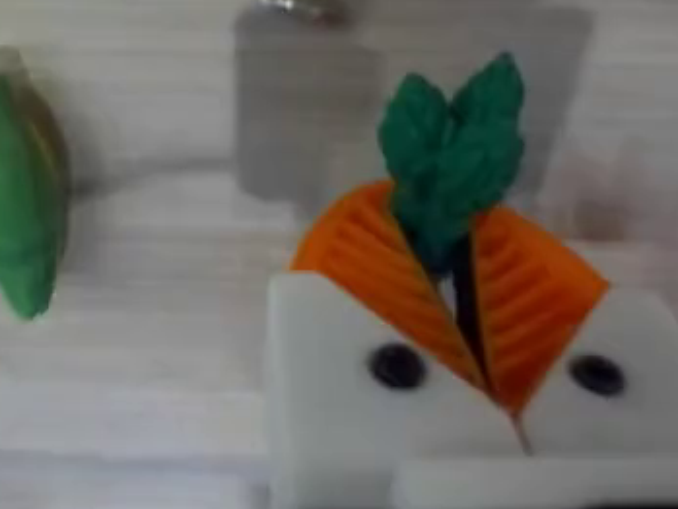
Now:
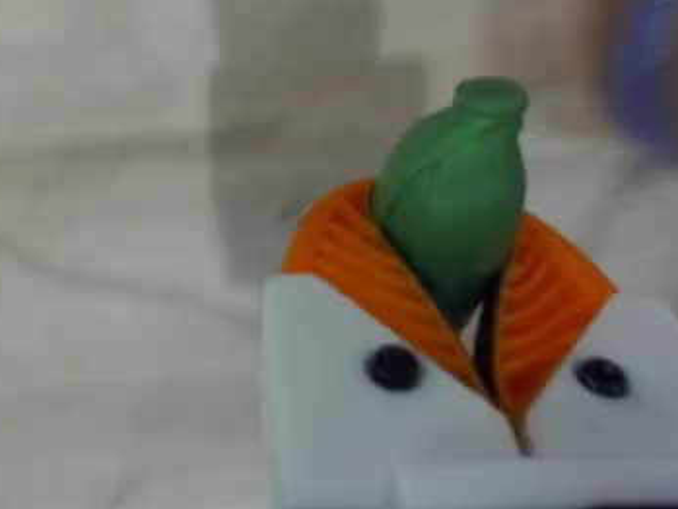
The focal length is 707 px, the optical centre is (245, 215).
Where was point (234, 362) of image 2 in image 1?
[165, 199]
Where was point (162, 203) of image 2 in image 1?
out of view
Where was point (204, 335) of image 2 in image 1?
[121, 152]
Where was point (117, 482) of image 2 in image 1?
out of view
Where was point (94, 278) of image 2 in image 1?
out of view
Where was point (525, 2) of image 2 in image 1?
out of view
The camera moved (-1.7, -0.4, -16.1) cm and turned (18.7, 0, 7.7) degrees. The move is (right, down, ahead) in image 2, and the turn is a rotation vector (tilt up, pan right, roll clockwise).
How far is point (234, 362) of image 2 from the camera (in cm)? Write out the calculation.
Same point in image 1: (165, 199)
Lens distortion: small
Corrected for the turn = (165, 199) rotated by (-18.7, 0, -7.7) degrees = (176, 448)
Shift in y = 448 - 362 = 86 px
Pixels from centre = 448 - 215 = 233 px
Depth = (focal length * move down - pixels from centre * move ahead) / shift = (707 * (-0.4) - 233 * (-16.1)) / 86 = (-282.8 - (-3751.3)) / 86 = 3468.5 / 86 = 40.3 cm
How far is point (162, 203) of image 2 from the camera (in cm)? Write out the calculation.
Same point in image 1: out of view, so can't triangulate
Depth ≈ 38.4 cm
